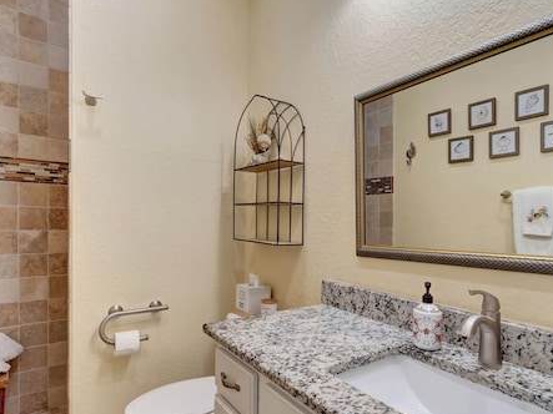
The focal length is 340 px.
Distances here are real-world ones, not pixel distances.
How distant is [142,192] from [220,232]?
1.53 feet

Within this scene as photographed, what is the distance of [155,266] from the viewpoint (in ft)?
5.76

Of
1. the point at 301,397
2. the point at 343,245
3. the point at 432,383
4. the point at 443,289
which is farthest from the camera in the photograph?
the point at 343,245

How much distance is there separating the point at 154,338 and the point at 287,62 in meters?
1.55

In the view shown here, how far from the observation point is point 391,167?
4.03 feet

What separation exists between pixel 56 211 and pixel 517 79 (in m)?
2.46

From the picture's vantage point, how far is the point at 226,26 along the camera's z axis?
201 cm

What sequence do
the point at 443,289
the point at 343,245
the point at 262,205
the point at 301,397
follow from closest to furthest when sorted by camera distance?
the point at 301,397 → the point at 443,289 → the point at 343,245 → the point at 262,205

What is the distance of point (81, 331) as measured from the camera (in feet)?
5.13

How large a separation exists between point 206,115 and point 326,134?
2.47 ft

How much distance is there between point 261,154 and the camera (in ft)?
5.68

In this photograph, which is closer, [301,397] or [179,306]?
[301,397]

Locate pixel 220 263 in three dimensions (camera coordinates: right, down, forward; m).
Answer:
(-0.32, 0.33, 1.96)

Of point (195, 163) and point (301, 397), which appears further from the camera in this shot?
point (195, 163)

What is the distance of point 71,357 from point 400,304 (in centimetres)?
143

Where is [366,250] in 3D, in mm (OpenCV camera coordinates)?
(345, 165, 1284)

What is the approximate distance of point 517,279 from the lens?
0.87 m

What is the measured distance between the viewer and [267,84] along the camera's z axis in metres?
1.90

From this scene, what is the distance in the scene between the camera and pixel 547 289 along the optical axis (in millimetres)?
807

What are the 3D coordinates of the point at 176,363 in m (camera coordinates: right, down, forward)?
(-0.52, 0.83, 1.80)

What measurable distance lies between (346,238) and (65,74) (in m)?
2.09

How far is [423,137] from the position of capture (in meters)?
1.14

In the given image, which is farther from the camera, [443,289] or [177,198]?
[177,198]
